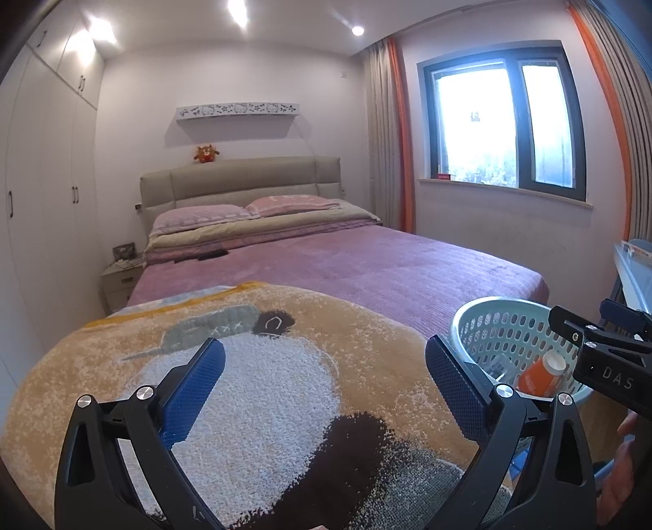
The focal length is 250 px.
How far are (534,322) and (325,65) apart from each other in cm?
300.4

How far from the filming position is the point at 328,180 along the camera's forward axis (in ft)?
7.80

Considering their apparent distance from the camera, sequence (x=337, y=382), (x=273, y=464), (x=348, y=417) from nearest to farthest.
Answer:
1. (x=273, y=464)
2. (x=348, y=417)
3. (x=337, y=382)

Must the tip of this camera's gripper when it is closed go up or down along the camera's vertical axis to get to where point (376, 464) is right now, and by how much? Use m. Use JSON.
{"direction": "down", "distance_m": 0.102}

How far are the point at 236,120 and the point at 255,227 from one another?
1.24 meters

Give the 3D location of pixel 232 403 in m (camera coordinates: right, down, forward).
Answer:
(-0.084, 0.119, 0.189)

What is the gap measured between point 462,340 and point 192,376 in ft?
1.33

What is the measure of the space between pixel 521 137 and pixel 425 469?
7.016ft

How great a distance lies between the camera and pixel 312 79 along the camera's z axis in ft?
6.94

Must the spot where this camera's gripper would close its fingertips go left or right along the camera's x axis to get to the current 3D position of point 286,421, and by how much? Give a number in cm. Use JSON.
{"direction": "left", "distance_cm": 3.2}

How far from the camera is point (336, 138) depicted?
8.027 feet

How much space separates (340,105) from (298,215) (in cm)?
160.9

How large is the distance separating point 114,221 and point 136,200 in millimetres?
295

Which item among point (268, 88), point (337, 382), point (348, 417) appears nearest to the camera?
point (348, 417)

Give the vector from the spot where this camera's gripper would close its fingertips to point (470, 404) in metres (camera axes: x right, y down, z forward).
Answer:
(0.047, 0.009, -0.067)

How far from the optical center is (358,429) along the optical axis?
0.542 ft

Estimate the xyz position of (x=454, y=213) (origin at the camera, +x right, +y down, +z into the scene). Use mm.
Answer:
(1113, -486, 1937)

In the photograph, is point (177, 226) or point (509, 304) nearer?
point (509, 304)

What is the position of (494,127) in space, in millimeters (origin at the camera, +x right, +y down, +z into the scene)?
(1368, -1157, 1455)

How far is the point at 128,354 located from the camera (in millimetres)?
228

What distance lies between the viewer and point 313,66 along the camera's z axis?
6.772ft

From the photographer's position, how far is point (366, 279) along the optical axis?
929 millimetres

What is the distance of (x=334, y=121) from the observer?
2378 millimetres

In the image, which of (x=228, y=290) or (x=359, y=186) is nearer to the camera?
(x=228, y=290)

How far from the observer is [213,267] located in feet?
3.77

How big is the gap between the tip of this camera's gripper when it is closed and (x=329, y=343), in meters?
0.14

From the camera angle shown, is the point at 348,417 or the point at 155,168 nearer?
the point at 348,417
